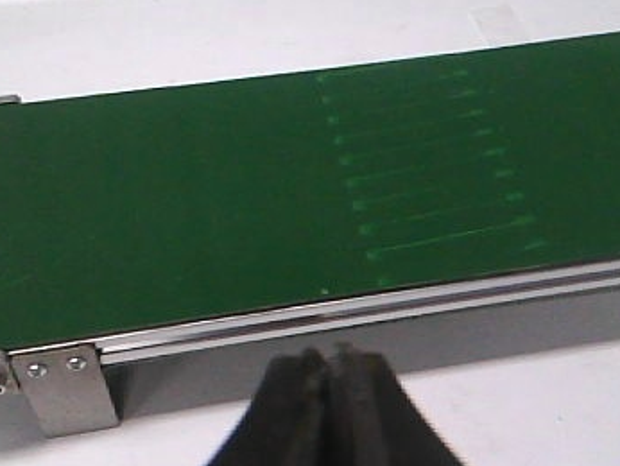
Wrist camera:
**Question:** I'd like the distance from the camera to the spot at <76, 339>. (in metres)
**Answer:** ~0.361 m.

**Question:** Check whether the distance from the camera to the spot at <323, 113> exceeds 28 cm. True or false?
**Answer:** True.

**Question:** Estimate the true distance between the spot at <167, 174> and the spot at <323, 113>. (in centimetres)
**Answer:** ~8.6 cm.

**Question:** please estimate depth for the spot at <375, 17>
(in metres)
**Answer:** ~0.607 m.

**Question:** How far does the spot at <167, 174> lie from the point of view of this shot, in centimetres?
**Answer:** ~41.9 cm.

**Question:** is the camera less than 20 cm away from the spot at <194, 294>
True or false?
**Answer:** False.

